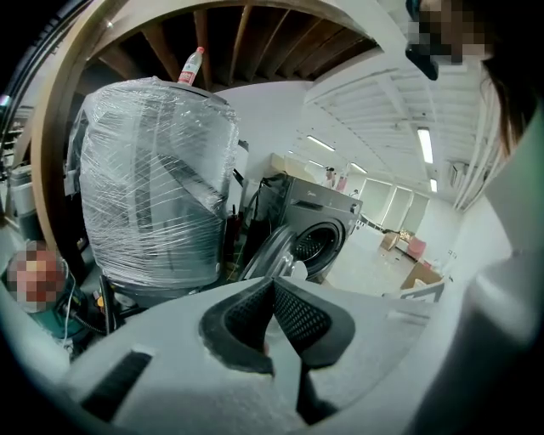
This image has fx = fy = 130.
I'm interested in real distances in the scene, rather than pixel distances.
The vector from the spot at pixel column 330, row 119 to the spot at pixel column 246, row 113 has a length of 2.3 metres.
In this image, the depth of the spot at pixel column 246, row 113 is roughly 1.4 metres.
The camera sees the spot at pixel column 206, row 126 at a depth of 0.4 metres.
